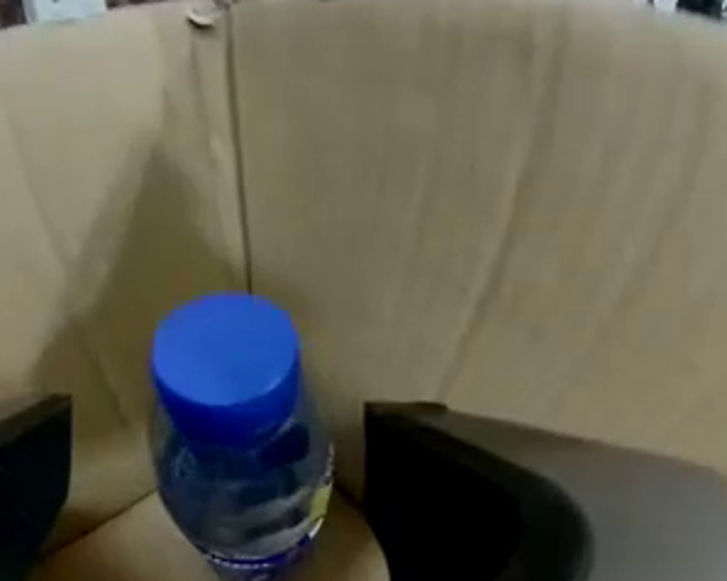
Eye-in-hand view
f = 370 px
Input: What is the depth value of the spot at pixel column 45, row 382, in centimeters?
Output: 12.5
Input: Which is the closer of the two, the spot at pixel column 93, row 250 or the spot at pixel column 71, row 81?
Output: spot at pixel column 71, row 81
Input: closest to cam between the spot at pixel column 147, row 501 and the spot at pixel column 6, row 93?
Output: spot at pixel column 6, row 93
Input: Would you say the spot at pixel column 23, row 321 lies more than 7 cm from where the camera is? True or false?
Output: True
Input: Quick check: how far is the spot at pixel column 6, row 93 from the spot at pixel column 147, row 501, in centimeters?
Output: 27.9
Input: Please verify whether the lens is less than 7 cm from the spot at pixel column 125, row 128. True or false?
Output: False
